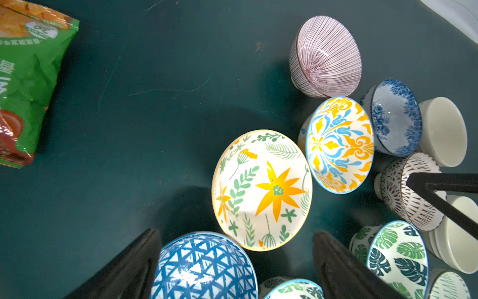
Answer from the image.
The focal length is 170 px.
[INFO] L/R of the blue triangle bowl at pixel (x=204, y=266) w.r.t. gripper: Left
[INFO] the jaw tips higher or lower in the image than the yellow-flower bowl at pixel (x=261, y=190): Lower
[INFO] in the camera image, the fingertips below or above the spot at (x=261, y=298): Above
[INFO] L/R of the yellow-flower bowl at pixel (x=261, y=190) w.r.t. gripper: Right
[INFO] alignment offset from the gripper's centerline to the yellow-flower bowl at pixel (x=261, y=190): Right by 1.3 inches, down by 2.6 inches
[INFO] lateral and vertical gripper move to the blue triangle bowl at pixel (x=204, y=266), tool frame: Left by 1.5 inches, down by 4.6 inches
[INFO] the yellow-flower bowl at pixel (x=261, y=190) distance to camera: 9.0 inches
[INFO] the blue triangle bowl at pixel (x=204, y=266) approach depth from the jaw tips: 2.0 inches
